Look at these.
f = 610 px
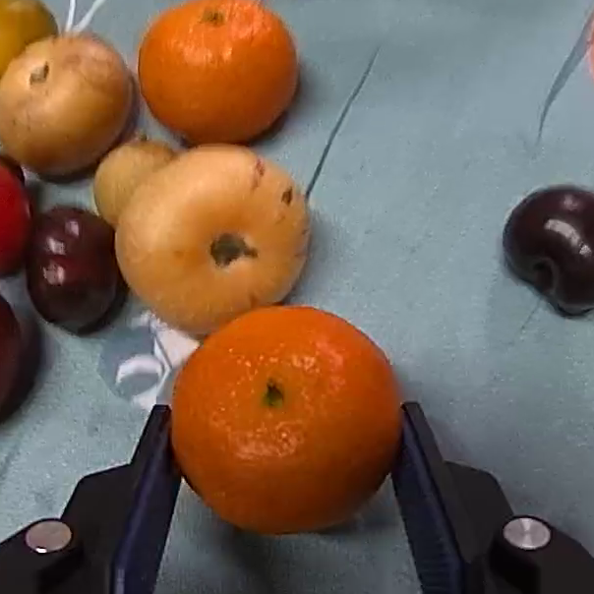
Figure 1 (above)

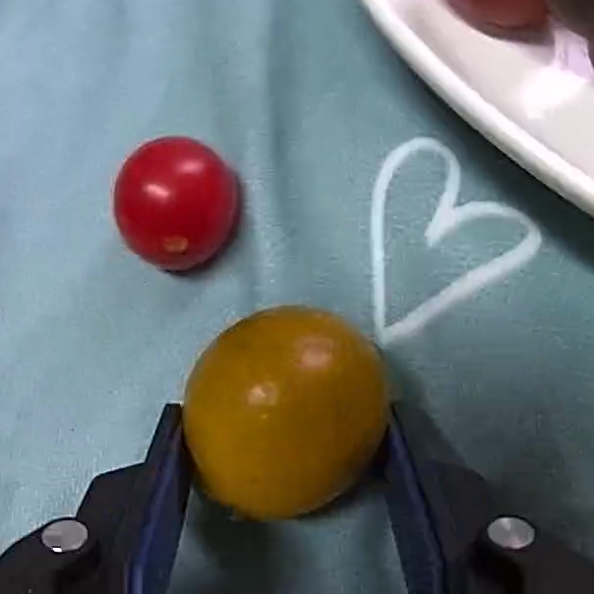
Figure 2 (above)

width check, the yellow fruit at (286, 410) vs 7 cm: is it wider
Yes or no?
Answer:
no
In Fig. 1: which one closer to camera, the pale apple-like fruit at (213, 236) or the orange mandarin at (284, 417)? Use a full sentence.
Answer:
Between the orange mandarin at (284, 417) and the pale apple-like fruit at (213, 236), the nearer to the camera turns out to be the orange mandarin.
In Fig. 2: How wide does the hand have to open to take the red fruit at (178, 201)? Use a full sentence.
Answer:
Side to side, the width of the red fruit at (178, 201) is about 3.1 cm.
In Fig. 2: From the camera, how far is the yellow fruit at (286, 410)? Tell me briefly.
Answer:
The depth of the yellow fruit at (286, 410) is 9.9 cm.
